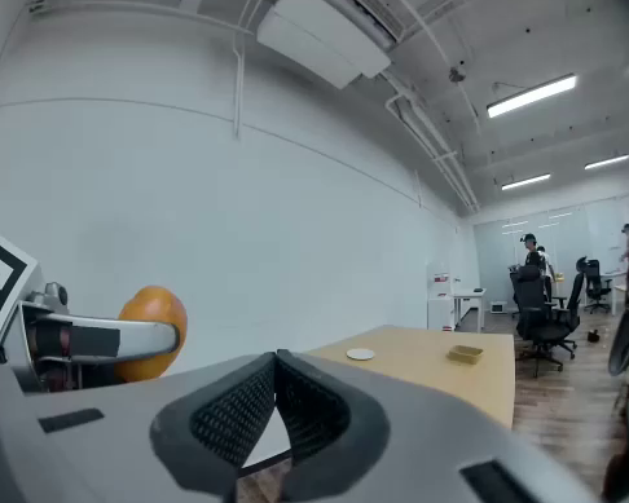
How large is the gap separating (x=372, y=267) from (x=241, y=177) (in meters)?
1.175

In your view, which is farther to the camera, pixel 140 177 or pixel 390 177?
pixel 390 177

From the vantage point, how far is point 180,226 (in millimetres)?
698

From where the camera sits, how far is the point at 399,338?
4.066 ft

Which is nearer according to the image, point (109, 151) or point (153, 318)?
point (153, 318)

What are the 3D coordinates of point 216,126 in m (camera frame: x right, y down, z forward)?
(-0.495, -0.676, 0.847)

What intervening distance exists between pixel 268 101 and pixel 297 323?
4.697ft

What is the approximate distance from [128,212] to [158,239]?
17.0 centimetres

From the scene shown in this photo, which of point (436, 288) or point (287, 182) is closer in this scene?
point (287, 182)

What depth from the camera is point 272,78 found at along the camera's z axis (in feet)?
3.834

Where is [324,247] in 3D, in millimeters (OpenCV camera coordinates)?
(62, -24, 1242)

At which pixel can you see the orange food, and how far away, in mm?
(155, 304), 131 mm

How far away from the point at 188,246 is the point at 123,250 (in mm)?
265

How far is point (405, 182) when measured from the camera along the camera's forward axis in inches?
92.25

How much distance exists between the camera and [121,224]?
1.752 ft

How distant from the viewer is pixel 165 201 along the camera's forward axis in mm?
662

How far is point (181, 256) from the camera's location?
2.266ft

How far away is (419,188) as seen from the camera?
104.65 inches
